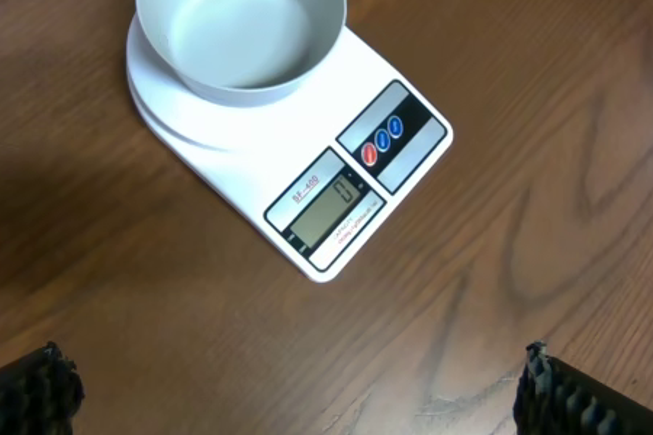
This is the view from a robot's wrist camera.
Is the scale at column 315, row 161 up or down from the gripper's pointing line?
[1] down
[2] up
1

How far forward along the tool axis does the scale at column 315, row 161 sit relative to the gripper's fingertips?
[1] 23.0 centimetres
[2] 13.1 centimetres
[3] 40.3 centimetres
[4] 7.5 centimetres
1

